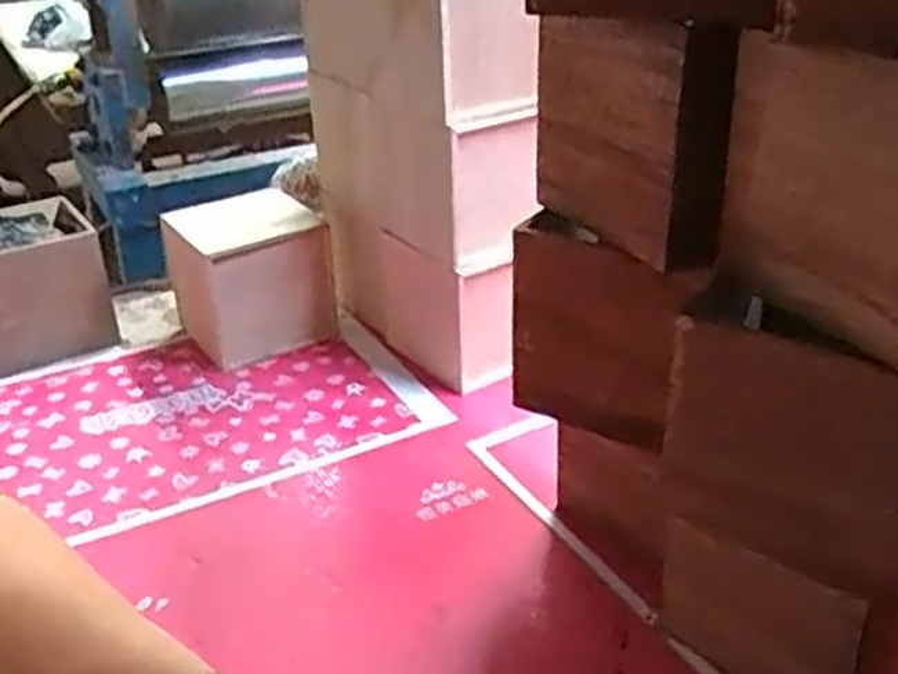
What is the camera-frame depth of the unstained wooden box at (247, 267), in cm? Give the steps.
Opposite edges: (234, 196), (273, 355)
Physical span across the view ≈ 16.3 cm
Span in the image = √((273 - 234)² + (355 - 196)²) = 164 px
Focal length ≈ 940 px
Distance from the camera = focal length · physical span / span in the image = 940 · 16.3 / 164 = 93.4 cm
